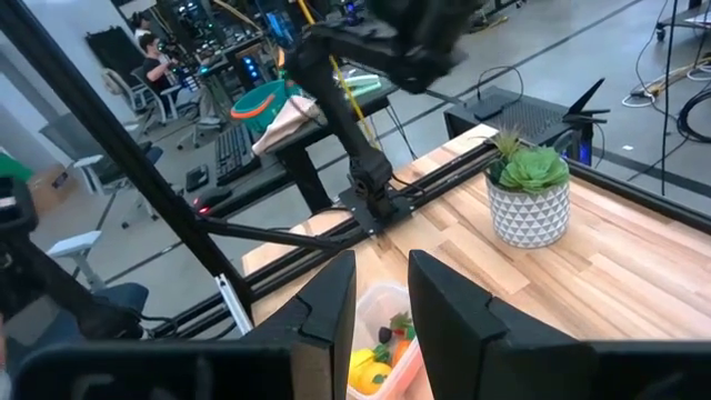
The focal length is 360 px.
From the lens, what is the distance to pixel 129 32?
435.3 cm

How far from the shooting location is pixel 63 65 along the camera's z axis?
0.498m

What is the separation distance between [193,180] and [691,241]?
1306mm

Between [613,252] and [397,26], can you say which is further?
[613,252]

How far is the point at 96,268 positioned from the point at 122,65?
2.714 m

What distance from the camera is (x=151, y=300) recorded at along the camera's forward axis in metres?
2.445

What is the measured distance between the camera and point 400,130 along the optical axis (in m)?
2.927

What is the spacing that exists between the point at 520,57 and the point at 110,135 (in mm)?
3867

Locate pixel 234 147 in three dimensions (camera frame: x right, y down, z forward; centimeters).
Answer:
(-43.2, -20.6, 131.8)

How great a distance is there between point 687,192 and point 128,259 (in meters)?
3.782

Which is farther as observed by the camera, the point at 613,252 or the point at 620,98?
the point at 620,98

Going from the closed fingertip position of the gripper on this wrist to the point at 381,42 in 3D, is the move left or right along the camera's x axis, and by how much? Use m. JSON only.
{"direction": "right", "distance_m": 0.034}

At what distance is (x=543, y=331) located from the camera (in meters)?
0.061

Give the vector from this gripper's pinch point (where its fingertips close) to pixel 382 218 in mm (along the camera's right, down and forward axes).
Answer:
(60, 17, 715)

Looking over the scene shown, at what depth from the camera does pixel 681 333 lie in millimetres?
460

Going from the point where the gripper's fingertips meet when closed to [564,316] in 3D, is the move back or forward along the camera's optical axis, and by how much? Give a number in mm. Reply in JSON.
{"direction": "forward", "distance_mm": 422}

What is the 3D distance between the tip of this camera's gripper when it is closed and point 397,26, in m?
0.467

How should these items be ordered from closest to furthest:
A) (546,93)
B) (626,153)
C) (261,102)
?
(261,102)
(626,153)
(546,93)

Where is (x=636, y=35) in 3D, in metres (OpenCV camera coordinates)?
(2.454, -1.451, 3.047)

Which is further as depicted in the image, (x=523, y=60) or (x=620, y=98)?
(x=523, y=60)

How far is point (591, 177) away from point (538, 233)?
0.705 ft

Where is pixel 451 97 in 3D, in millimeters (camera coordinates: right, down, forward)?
(935, -993, 3346)

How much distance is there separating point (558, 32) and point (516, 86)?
1.194 metres

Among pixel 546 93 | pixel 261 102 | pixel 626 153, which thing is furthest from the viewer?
pixel 546 93

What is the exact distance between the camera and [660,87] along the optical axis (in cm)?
234.3

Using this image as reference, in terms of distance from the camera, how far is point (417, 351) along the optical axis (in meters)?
0.510

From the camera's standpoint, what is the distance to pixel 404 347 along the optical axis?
1.833 ft
